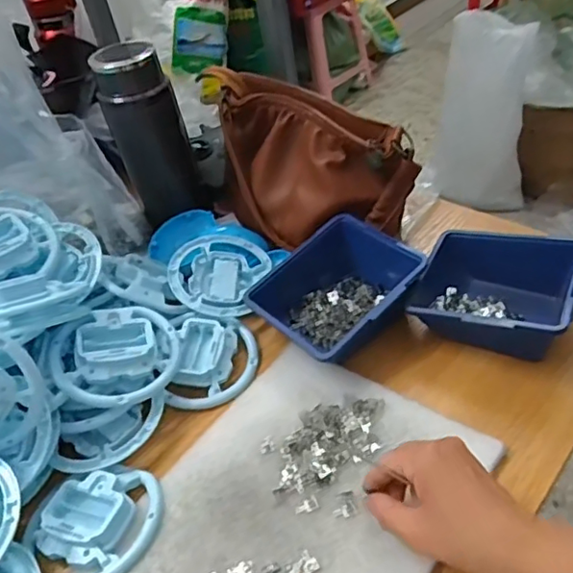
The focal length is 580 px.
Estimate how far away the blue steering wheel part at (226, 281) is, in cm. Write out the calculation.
Edge pixels: (167, 267), (273, 267)
True size ≈ 10.8 cm
Size in pixels = 273 − 167 = 106 px
Distance = focal length × true size ÷ size in pixels = 580 × 10.8 ÷ 106 = 59.1 cm
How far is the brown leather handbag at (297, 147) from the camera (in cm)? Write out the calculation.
Edge pixels: (226, 168), (421, 168)
True size ≈ 20.6 cm
Size in pixels = 421 − 226 = 195 px
Distance = focal length × true size ÷ size in pixels = 580 × 20.6 ÷ 195 = 61.3 cm
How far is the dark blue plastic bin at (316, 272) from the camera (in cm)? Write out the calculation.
Edge pixels: (285, 336), (396, 239)
True size ≈ 13.9 cm
Size in pixels = √((396 − 285)² + (336 − 239)²) = 147 px
Distance = focal length × true size ÷ size in pixels = 580 × 13.9 ÷ 147 = 54.8 cm
